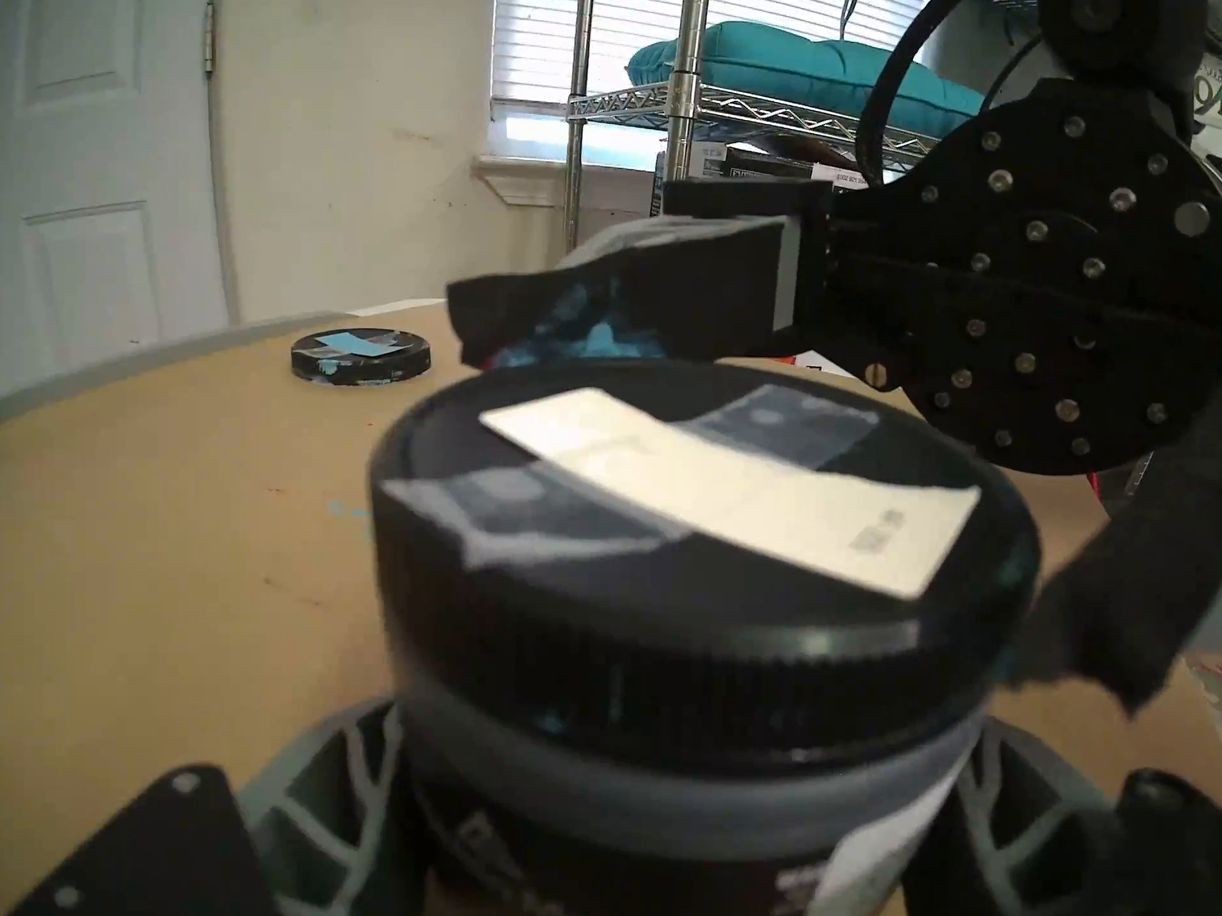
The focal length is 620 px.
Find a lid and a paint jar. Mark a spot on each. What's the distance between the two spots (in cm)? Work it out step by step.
Lid: pixel (673, 646), depth ~ 4.5 cm
Paint jar: pixel (684, 748), depth ~ 4.8 cm
Offset in the image plane ~ 0.9 cm
Depth offset = 4.8 - 4.5 = 0.3 cm
Total distance = sqrt(offset in the image plane**2 + depth offset**2) = sqrt(0.9**2 + 0.3**2) = 0.9 cm
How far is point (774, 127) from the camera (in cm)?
63.3
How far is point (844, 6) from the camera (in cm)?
106.4
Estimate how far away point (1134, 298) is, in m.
0.122
